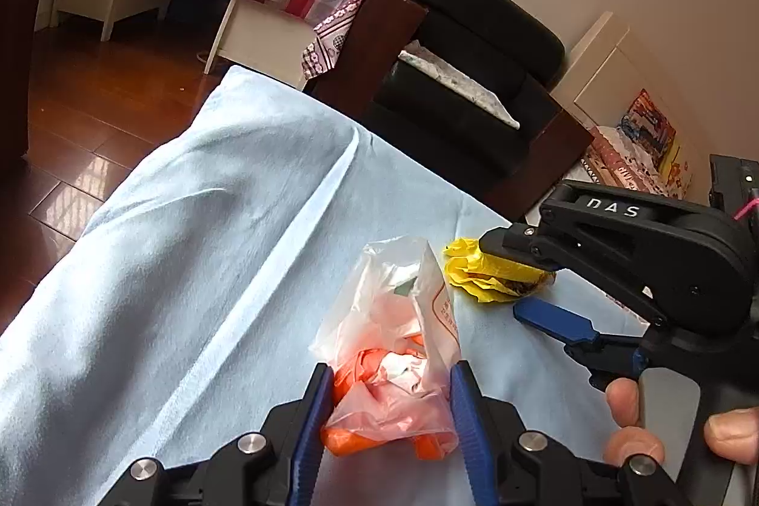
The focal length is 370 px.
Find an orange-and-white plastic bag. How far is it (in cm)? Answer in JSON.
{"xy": [388, 334], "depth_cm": 11.3}
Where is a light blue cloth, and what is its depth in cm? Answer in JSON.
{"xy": [176, 323], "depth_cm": 11.2}
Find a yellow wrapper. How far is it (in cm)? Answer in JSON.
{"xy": [495, 279], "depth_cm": 20.4}
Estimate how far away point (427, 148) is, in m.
1.20
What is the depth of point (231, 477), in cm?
6.3
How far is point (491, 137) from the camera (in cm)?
115.3
